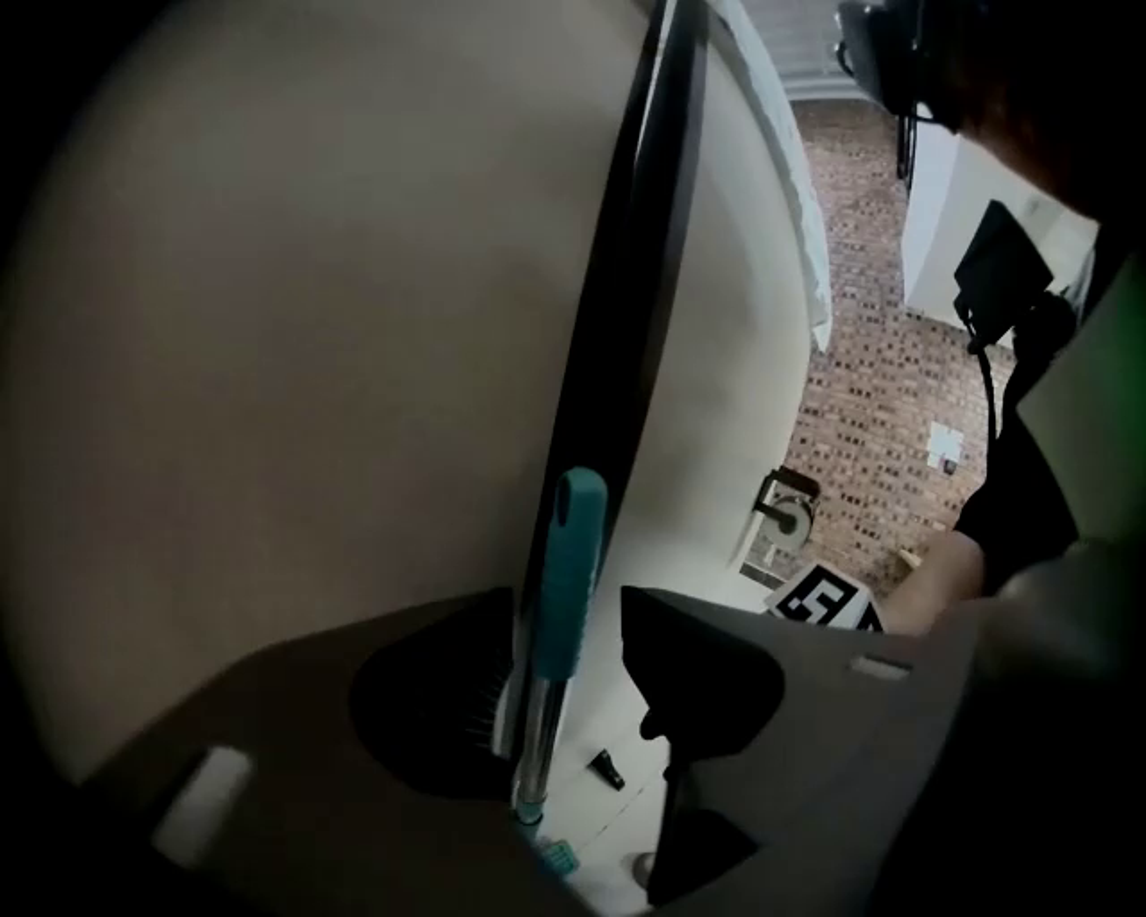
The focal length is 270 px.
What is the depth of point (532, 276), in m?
0.07
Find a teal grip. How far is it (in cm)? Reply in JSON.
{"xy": [575, 536], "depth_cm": 9.2}
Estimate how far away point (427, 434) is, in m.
0.06
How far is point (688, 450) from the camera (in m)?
0.15
